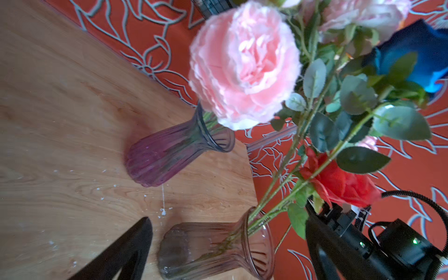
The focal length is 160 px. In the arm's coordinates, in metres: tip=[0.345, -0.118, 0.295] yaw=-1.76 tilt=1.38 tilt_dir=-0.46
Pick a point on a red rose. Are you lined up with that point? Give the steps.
Red rose: at (341, 187)
Going straight down, the gripper lands at: (56, 270)
Error right in the picture ≈ 0.114 m
Error up in the picture ≈ 0.048 m
Picture right, in the arm's axes = (cos(yaw), sin(yaw)) = (cos(-1.76), sin(-1.76)) = (-0.188, -0.982)
Picture up, in the arm's axes = (-sin(yaw), cos(yaw)) = (0.982, -0.188)
Move = error right × picture right + error up × picture up = 0.114 × (-0.188, -0.982) + 0.048 × (0.982, -0.188) = (0.026, -0.121) m
New position = tip + move = (0.345, -0.118) + (0.026, -0.121) = (0.371, -0.239) m
Distance to move = √(0.026² + (-0.121)²) = 0.124 m
Lined up (within 0.02 m)? 0.124 ≥ 0.02, so no
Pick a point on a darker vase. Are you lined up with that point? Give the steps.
Darker vase: at (203, 249)
Going straight down, the gripper lands at: (56, 270)
Error right in the picture ≈ 0.158 m
Error up in the picture ≈ 0.029 m
Picture right, in the arm's axes = (cos(yaw), sin(yaw)) = (cos(-1.76), sin(-1.76)) = (-0.188, -0.982)
Picture up, in the arm's axes = (-sin(yaw), cos(yaw)) = (0.982, -0.188)
Move = error right × picture right + error up × picture up = 0.158 × (-0.188, -0.982) + 0.029 × (0.982, -0.188) = (-0.001, -0.161) m
New position = tip + move = (0.345, -0.118) + (-0.001, -0.161) = (0.344, -0.279) m
Distance to move = √((-0.001)² + (-0.161)²) = 0.161 m
Lined up (within 0.02 m)? 0.161 ≥ 0.02, so no
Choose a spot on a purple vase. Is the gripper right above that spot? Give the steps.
Purple vase: at (159, 155)
Going straight down, the gripper lands at: (56, 270)
Error right in the picture ≈ 0.034 m
Error up in the picture ≈ 0.152 m
Picture right, in the arm's axes = (cos(yaw), sin(yaw)) = (cos(-1.76), sin(-1.76)) = (-0.188, -0.982)
Picture up, in the arm's axes = (-sin(yaw), cos(yaw)) = (0.982, -0.188)
Move = error right × picture right + error up × picture up = 0.034 × (-0.188, -0.982) + 0.152 × (0.982, -0.188) = (0.143, -0.062) m
New position = tip + move = (0.345, -0.118) + (0.143, -0.062) = (0.488, -0.180) m
Distance to move = √(0.143² + (-0.062)²) = 0.156 m
Lined up (within 0.02 m)? 0.156 ≥ 0.02, so no
